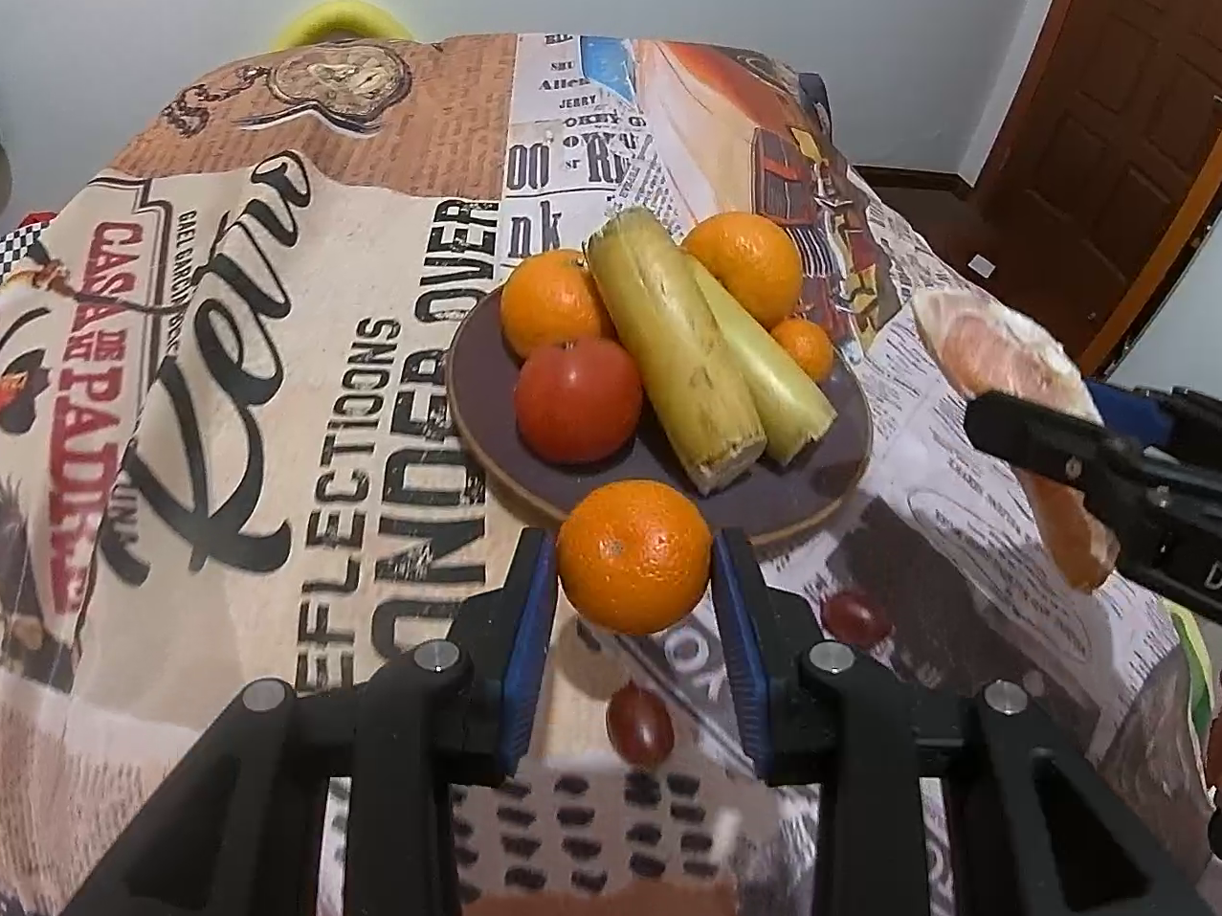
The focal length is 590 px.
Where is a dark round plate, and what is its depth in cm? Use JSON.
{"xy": [814, 492], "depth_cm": 23.1}
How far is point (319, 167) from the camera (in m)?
0.33
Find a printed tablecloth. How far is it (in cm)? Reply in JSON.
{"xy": [253, 372], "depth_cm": 23.8}
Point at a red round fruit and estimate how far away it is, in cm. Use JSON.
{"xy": [576, 401], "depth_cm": 21.2}
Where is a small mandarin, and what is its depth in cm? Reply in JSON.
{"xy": [804, 346], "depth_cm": 26.9}
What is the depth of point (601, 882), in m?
0.13
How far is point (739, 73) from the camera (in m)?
0.51
